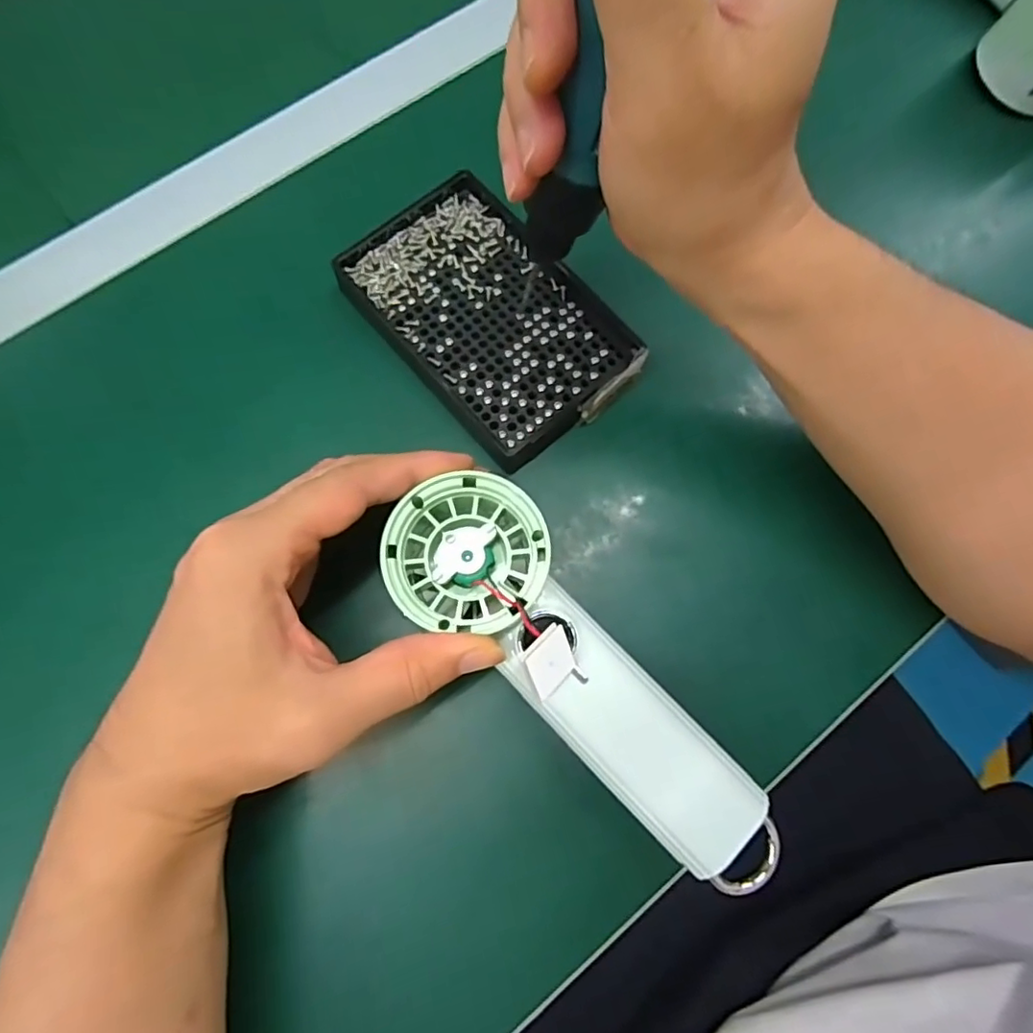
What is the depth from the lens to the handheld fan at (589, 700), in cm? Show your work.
Edges: (405, 495), (778, 867)
True size parallel to the image plane ≈ 19.6 cm
Size in pixels = √((778 - 405)² + (867 - 495)²) = 527 px
Focal length ≈ 580 px
Depth = focal length · true size / size in pixels = 580 · 19.6 / 527 = 21.6 cm
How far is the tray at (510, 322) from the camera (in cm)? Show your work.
Edges: (402, 212), (591, 421)
True size parallel to the image plane ≈ 14.1 cm
Size in pixels = √((591 - 402)² + (421 - 212)²) = 282 px
Depth = focal length · true size / size in pixels = 580 · 14.1 / 282 = 29.0 cm
